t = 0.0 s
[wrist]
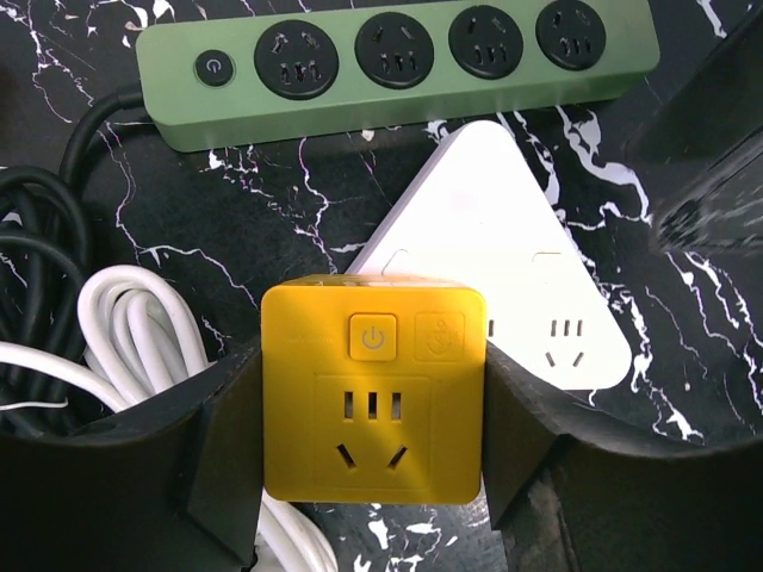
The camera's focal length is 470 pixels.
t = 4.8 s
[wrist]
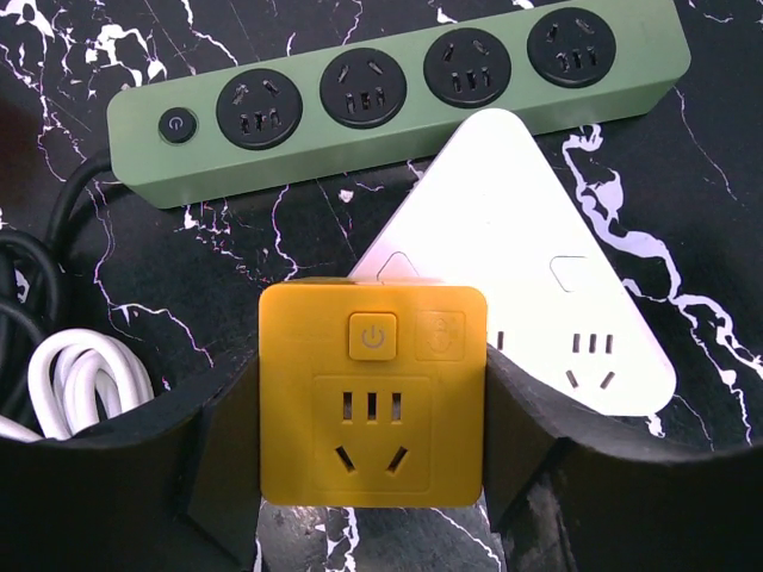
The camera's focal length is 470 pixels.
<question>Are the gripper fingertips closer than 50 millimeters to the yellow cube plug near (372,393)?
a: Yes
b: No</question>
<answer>a: Yes</answer>
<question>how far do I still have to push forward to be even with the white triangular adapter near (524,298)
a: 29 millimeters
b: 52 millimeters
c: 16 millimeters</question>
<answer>a: 29 millimeters</answer>
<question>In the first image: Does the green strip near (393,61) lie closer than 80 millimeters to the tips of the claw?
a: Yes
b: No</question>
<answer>b: No</answer>
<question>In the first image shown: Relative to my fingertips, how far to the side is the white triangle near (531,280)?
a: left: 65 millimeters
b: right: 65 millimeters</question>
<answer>b: right: 65 millimeters</answer>
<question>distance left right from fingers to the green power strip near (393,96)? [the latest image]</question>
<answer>Right: 6 millimeters</answer>
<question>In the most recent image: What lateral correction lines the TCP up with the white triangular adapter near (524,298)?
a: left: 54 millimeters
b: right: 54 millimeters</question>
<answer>b: right: 54 millimeters</answer>
